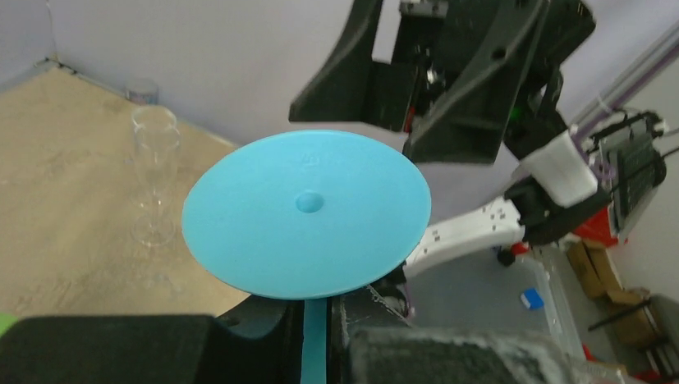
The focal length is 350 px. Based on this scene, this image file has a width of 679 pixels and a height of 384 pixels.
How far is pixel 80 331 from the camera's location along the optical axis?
0.033 meters

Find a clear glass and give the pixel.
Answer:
(153, 171)

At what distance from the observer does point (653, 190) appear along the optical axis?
67.8 cm

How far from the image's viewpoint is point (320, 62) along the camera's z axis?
2.236 feet

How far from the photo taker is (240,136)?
84.2 cm

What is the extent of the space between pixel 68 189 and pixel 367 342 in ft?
2.316

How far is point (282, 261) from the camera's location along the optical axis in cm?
8.7

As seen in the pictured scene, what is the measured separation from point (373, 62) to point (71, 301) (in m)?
0.507

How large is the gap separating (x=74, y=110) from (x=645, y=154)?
111.3 centimetres

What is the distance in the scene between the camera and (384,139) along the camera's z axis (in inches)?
29.71

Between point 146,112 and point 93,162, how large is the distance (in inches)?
8.15

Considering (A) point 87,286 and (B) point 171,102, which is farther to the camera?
(B) point 171,102

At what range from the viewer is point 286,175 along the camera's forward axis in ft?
0.370

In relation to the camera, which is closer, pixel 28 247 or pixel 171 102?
pixel 28 247

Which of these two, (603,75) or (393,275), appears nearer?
(393,275)

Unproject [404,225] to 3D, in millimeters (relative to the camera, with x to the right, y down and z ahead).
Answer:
(17, 9, 94)

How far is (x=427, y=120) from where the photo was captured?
0.179 m

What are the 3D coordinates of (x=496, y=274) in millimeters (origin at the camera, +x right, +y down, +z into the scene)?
(381, 200, 845)
